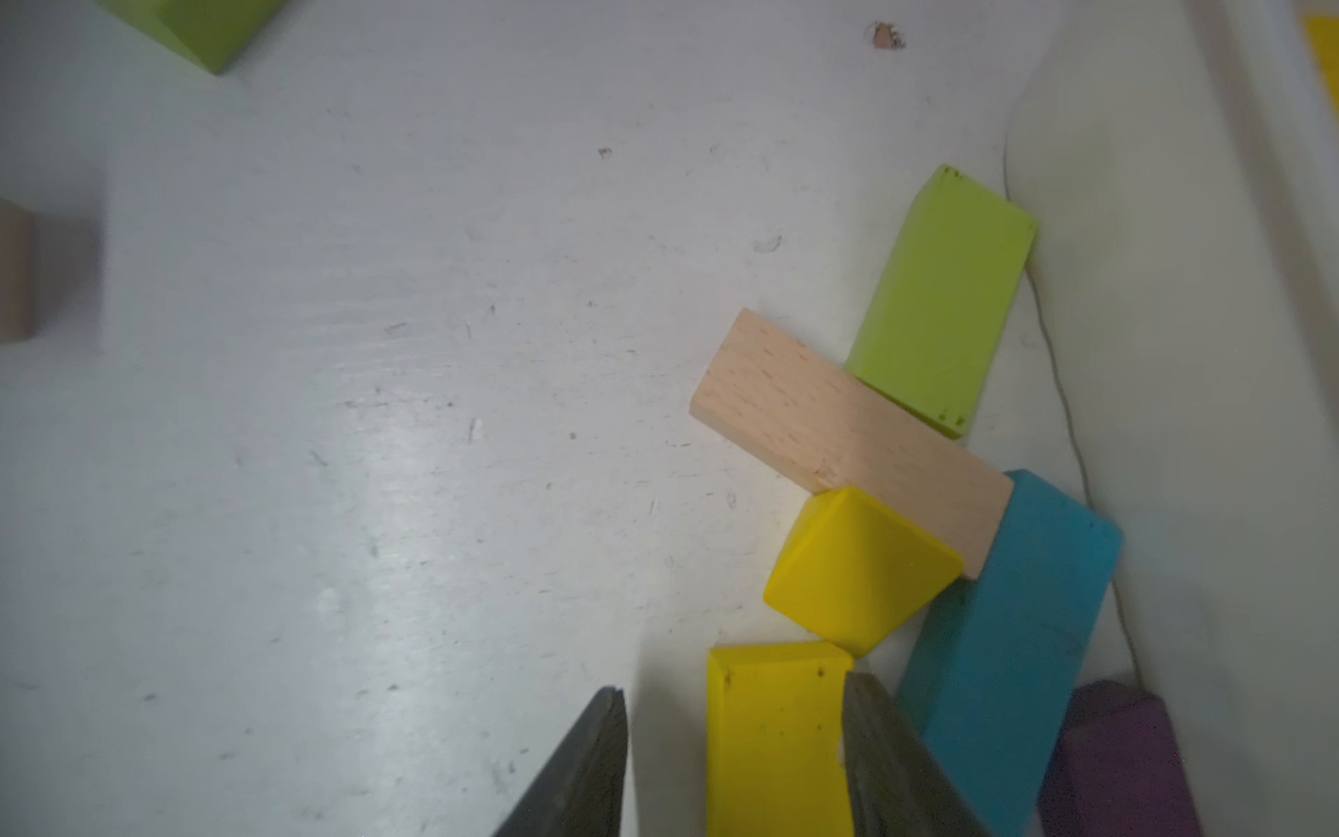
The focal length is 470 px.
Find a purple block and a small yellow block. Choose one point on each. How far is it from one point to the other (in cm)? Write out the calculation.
Purple block: at (1113, 792), depth ≈ 9.7 cm
Small yellow block: at (862, 568), depth ≈ 9.9 cm
Offset in the image plane ≈ 6.8 cm
Depth offset = 9.9 - 9.7 = 0.2 cm
Total distance = √(offset in the image plane² + depth offset²) = √(6.8² + 0.2²) = 6.8 cm
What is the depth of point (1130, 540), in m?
0.104
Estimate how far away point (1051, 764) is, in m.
0.100
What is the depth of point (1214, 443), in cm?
8.4
